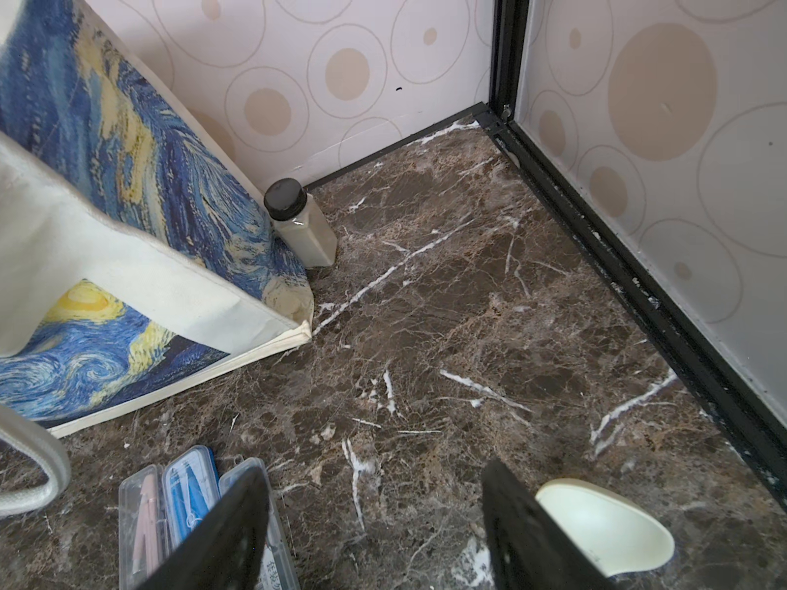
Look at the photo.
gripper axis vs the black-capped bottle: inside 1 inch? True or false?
false
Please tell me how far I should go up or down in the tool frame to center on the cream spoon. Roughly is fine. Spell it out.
six inches down
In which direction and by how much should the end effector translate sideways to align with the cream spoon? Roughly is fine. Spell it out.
six inches to the right
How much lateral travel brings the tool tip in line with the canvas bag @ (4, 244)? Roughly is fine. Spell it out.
seven inches to the left
